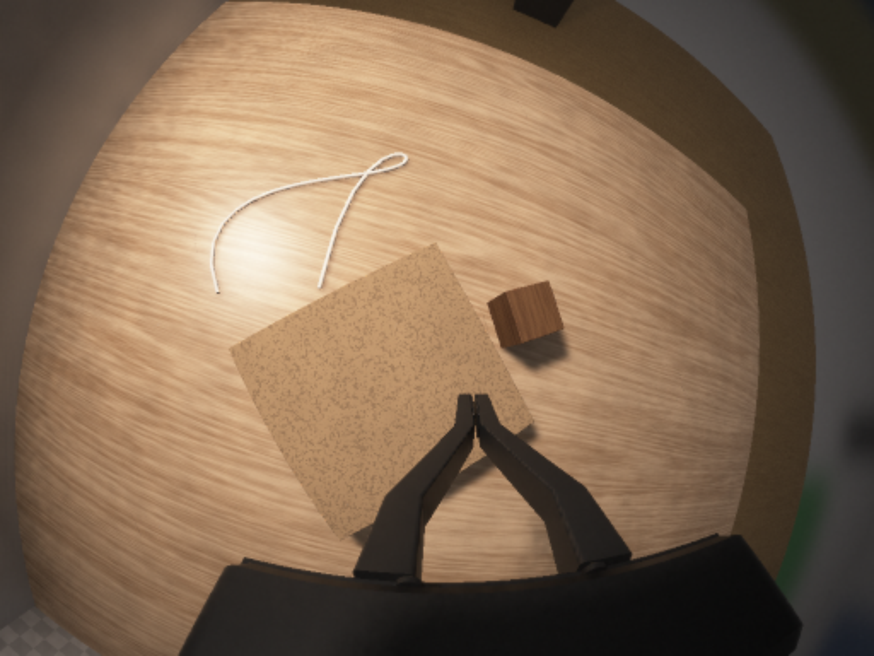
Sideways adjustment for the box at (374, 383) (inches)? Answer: 2.9 in left
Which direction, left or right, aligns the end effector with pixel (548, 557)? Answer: right
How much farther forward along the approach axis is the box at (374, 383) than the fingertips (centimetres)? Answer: roughly 14.7 cm
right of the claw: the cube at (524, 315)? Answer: yes
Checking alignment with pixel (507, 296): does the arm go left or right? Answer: right
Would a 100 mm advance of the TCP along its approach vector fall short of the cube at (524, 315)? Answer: yes
